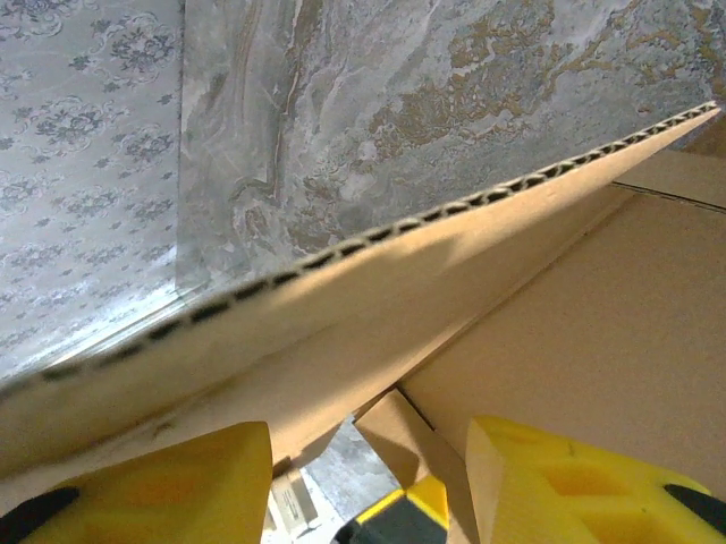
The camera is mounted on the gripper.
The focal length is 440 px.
the box at pixel (553,300) lateral offset from jaws: Right: 4 in
TCP to the box at pixel (553,300) along tool axis: 5 in
